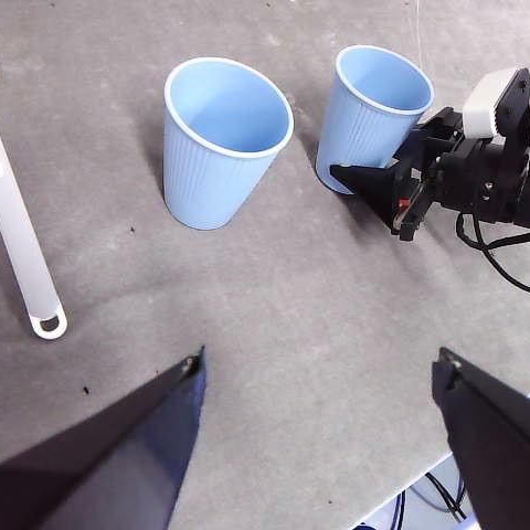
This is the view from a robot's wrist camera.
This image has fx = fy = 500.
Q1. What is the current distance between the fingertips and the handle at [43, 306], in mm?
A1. 248 millimeters

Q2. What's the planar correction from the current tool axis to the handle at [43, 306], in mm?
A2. Left: 171 millimeters and down: 61 millimeters

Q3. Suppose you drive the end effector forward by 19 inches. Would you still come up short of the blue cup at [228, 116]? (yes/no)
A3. No

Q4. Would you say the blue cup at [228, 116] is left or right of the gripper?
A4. Left

